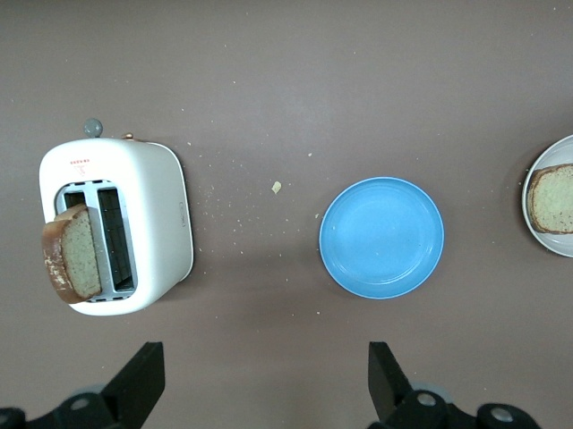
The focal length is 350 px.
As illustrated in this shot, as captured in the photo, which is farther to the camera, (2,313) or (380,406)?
(2,313)

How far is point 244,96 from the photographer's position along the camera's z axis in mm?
548

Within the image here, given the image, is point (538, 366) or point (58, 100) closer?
point (58, 100)

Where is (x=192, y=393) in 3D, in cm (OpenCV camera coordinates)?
(-17.3, 31.6, 62.0)

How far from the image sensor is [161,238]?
44.7 cm

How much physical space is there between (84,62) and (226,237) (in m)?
0.359

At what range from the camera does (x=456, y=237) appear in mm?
571

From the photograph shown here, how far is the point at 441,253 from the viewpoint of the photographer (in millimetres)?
576

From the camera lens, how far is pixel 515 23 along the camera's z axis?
52.5 cm

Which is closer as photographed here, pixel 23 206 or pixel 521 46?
pixel 521 46

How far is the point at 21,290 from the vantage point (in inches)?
23.63

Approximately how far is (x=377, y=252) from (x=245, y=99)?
326mm

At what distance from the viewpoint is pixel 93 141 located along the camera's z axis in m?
0.410

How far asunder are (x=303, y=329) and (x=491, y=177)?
0.399 m

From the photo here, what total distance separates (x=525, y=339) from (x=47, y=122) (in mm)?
879

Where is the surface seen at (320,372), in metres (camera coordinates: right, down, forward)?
(0.054, 0.271, 0.608)

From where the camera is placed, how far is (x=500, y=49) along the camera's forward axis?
0.530 metres
